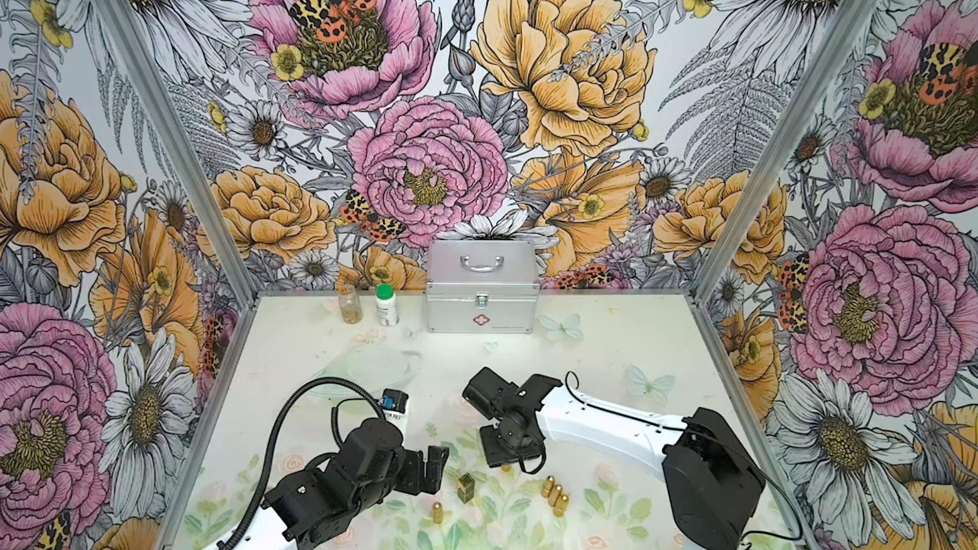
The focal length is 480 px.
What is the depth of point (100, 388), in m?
0.757
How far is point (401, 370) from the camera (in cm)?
108.6
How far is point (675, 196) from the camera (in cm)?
106.8
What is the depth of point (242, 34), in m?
0.815
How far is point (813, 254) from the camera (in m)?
0.893
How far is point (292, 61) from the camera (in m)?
0.850
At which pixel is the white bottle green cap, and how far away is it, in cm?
(386, 301), 111.9 cm
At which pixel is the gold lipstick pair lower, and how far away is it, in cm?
(558, 502), 84.7 cm
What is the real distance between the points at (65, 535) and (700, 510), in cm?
84.7
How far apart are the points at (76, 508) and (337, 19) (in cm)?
87.8
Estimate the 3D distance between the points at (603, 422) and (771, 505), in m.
0.569
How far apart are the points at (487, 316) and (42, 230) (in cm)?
79.3
